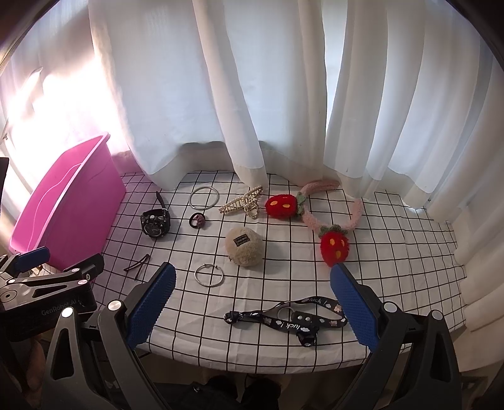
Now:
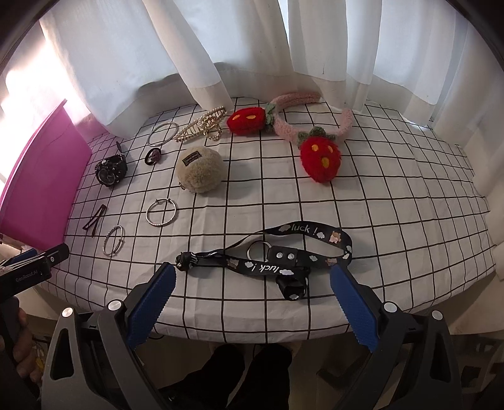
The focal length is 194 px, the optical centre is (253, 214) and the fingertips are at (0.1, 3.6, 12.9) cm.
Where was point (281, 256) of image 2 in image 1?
[301, 318]
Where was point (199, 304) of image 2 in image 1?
[240, 347]
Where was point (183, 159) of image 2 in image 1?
[233, 238]
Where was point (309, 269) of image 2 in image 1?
[318, 327]
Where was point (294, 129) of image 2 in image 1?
[318, 222]
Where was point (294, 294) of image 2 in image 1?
[307, 342]
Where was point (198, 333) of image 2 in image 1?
[236, 367]
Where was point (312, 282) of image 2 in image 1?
[319, 336]
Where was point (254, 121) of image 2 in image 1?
[288, 211]
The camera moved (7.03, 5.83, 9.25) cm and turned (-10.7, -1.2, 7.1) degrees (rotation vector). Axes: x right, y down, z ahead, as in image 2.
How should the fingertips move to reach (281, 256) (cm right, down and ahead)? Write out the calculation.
In image 1: (301, 318)
Lens distortion: too large to triangulate
Depth by eye ≈ 21.1 cm
Right of the camera ≈ 3.2 cm
Down from the camera ≈ 4.7 cm
From the fingertips = (right, down, depth) - fingertips = (3.2, 4.7, 21.1) - (0.1, 3.6, 12.9) = (3.1, 1.1, 8.2) cm
If I closed now, would that point be between the fingertips? no
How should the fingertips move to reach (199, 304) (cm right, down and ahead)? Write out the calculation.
In image 1: (240, 347)
Lens distortion: too large to triangulate
Depth by eye ≈ 20.0 cm
Right of the camera ≈ -6.2 cm
Down from the camera ≈ 10.3 cm
From the fingertips = (right, down, depth) - fingertips = (-6.2, 10.3, 20.0) - (0.1, 3.6, 12.9) = (-6.3, 6.7, 7.1) cm
If I closed now, would that point be between the fingertips? no
